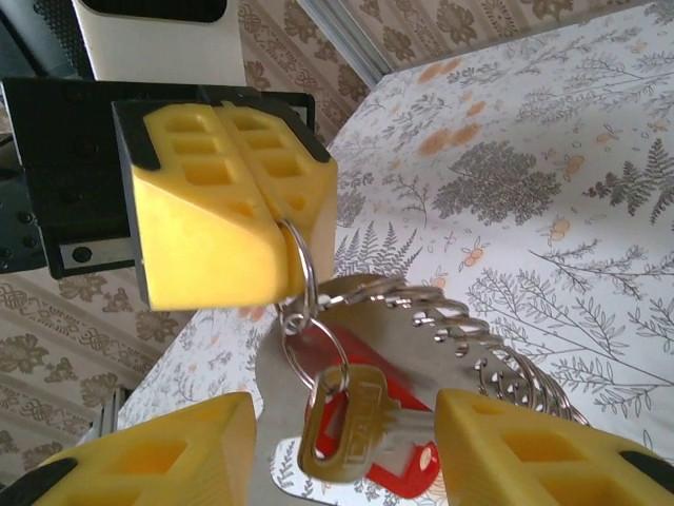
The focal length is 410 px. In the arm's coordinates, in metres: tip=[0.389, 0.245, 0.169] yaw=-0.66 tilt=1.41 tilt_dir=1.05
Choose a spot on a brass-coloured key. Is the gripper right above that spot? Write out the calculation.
Brass-coloured key: pixel (353, 439)
Going straight down, the gripper lands at: (345, 409)
Error right in the image ~ 0.000 m
Error up in the image ~ -0.006 m
Image right, in the arm's axes = (cos(yaw), sin(yaw)) = (cos(-0.66), sin(-0.66)) = (0.790, -0.613)
Image up, in the arm's axes = (-sin(yaw), cos(yaw)) = (0.613, 0.790)
Move = error right * image right + error up * image up = 0.000 * (0.790, -0.613) + (-0.006) * (0.613, 0.790) = (-0.004, -0.005) m
New position = tip + move = (0.389, 0.245) + (-0.004, -0.005) = (0.385, 0.240) m
Length of the move = sqrt((-0.004)**2 + (-0.005)**2) = 0.006 m
Lined up (within 0.02 m)? 0.006 < 0.02, so yes
